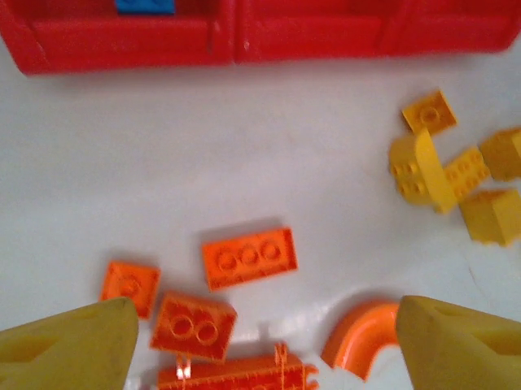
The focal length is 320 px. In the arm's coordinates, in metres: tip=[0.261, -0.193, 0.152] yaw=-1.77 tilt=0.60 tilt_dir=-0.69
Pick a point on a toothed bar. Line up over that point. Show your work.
Toothed bar: pixel (244, 375)
Where the gripper would land: (208, 261)
Offset right in the image ≈ 0.021 m
Offset up in the image ≈ -0.072 m
Image right, in the arm's axes = (cos(yaw), sin(yaw)) = (cos(-1.77), sin(-1.77)) = (-0.198, -0.980)
Image up, in the arm's axes = (-sin(yaw), cos(yaw)) = (0.980, -0.198)
Move = offset right · image right + offset up · image up = 0.021 · (-0.198, -0.980) + (-0.072) · (0.980, -0.198) = (-0.075, -0.006) m
Target = tip + move = (0.261, -0.193) + (-0.075, -0.006) = (0.186, -0.199) m
Length of the move = √((-0.075)² + (-0.006)²) = 0.075 m
Lined up before moving (within 0.02 m)? 0.075 ≥ 0.02, so no
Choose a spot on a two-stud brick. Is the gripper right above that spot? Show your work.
Two-stud brick: pixel (193, 327)
Where the gripper would land: (208, 261)
Offset right in the image ≈ -0.012 m
Offset up in the image ≈ -0.039 m
Image right, in the arm's axes = (cos(yaw), sin(yaw)) = (cos(-1.77), sin(-1.77)) = (-0.198, -0.980)
Image up, in the arm's axes = (-sin(yaw), cos(yaw)) = (0.980, -0.198)
Move = offset right · image right + offset up · image up = -0.012 · (-0.198, -0.980) + (-0.039) · (0.980, -0.198) = (-0.036, 0.019) m
Target = tip + move = (0.261, -0.193) + (-0.036, 0.019) = (0.225, -0.174) m
Length of the move = √((-0.036)² + 0.019²) = 0.041 m
Lined up (within 0.02 m)? 0.041 ≥ 0.02, so no
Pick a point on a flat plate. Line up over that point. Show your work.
Flat plate: pixel (249, 257)
Where the gripper would land: (208, 261)
Offset right in the image ≈ 0.028 m
Offset up in the image ≈ 0.001 m
Image right, in the arm's axes = (cos(yaw), sin(yaw)) = (cos(-1.77), sin(-1.77)) = (-0.198, -0.980)
Image up, in the arm's axes = (-sin(yaw), cos(yaw)) = (0.980, -0.198)
Move = offset right · image right + offset up · image up = 0.028 · (-0.198, -0.980) + 0.001 · (0.980, -0.198) = (-0.005, -0.028) m
Target = tip + move = (0.261, -0.193) + (-0.005, -0.028) = (0.256, -0.221) m
Length of the move = √((-0.005)² + (-0.028)²) = 0.028 m
Lined up before moving (within 0.02 m)? 0.028 ≥ 0.02, so no
